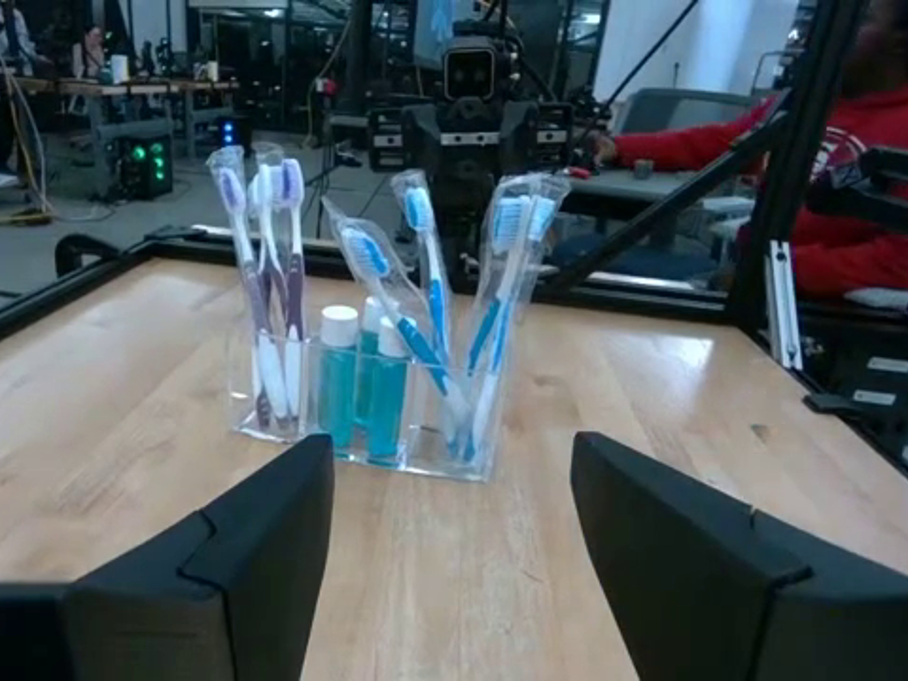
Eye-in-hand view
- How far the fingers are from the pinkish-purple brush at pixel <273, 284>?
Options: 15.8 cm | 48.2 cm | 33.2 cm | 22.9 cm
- 33.2 cm
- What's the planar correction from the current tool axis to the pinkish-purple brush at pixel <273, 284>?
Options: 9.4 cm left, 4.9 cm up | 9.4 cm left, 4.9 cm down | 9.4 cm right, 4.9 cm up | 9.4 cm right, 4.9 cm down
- 9.4 cm left, 4.9 cm down
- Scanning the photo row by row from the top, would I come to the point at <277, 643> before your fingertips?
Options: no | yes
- no
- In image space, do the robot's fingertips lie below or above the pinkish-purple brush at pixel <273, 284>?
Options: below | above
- below
